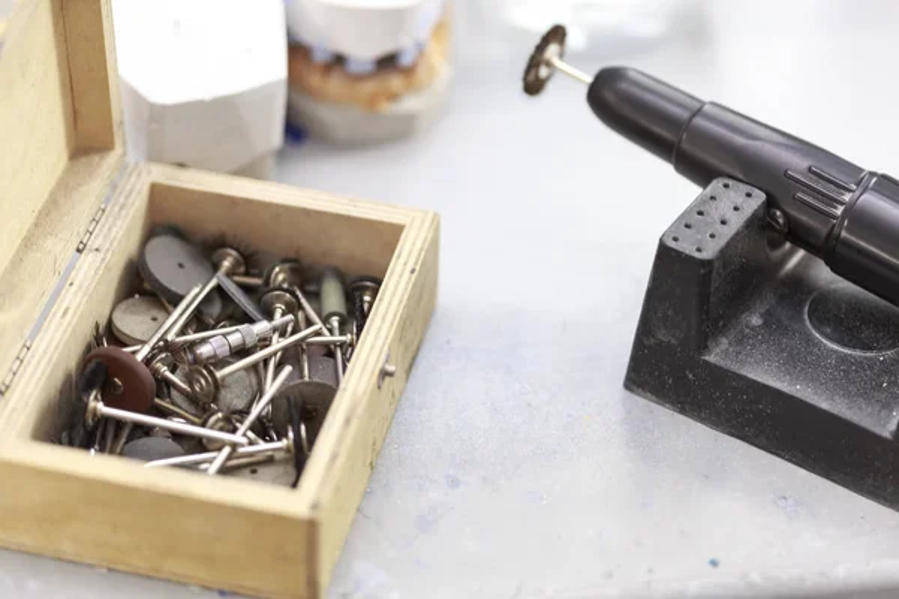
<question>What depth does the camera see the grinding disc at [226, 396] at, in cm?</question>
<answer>48.1 cm</answer>
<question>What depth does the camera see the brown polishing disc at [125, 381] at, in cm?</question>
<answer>46.0 cm</answer>
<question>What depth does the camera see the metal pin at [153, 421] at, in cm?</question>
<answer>45.7 cm</answer>
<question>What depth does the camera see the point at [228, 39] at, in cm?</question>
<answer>53.1 cm</answer>
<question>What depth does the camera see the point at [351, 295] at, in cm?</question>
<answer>50.5 cm</answer>
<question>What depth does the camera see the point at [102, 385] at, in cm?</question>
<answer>46.1 cm</answer>
